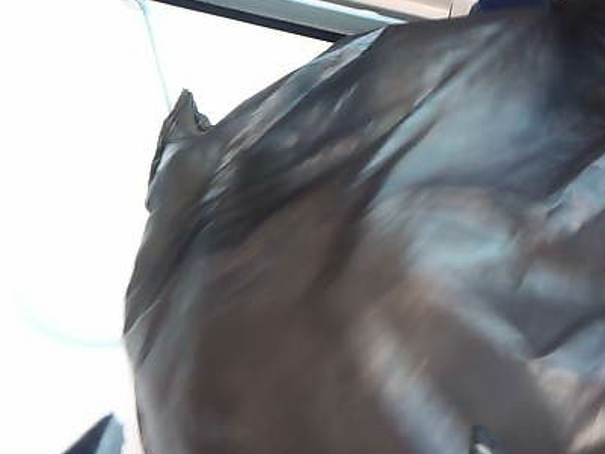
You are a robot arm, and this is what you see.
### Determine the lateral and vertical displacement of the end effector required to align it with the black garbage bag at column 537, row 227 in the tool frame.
Right: 7.1 centimetres, down: 6.7 centimetres

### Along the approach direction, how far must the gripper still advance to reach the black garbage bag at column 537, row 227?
~13.5 centimetres

